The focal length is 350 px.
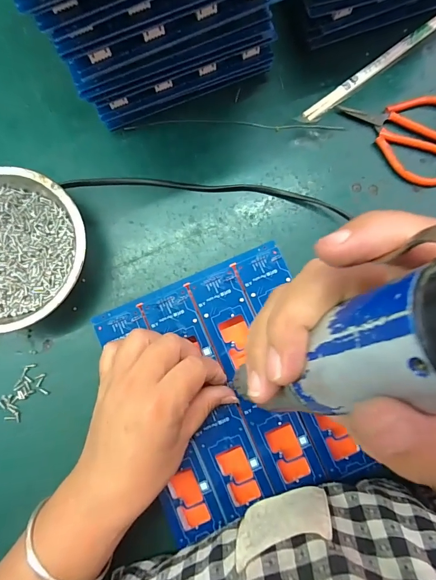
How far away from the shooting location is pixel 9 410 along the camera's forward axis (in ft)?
0.950

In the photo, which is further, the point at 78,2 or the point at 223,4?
the point at 223,4

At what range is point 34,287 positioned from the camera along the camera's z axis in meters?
0.280

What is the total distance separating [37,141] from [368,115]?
0.989 feet

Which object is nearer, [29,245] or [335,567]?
[335,567]

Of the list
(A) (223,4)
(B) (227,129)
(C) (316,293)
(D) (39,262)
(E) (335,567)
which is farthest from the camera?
(B) (227,129)

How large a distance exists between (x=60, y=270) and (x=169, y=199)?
4.29 inches

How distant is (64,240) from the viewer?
0.282 metres

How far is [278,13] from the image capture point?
312mm

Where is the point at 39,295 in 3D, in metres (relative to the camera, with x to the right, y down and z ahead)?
(-0.142, 0.003, 0.279)

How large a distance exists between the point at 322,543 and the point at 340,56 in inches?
15.04

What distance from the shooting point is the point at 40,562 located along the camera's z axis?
21.1 centimetres

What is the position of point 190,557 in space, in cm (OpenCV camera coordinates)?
(-1.7, 16.4, 22.1)

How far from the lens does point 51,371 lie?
0.297 metres

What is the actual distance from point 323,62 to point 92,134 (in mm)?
225

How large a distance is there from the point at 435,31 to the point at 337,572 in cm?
42.7

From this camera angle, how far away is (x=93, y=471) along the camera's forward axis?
0.221 meters

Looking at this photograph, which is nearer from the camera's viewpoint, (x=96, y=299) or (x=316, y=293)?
(x=316, y=293)

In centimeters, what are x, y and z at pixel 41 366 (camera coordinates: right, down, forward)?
(-14.7, 6.3, 29.6)

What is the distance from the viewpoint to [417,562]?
172 mm

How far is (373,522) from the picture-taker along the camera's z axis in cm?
19.6

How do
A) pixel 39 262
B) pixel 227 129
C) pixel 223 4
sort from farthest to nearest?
pixel 227 129
pixel 39 262
pixel 223 4

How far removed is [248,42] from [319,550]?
35.6 centimetres
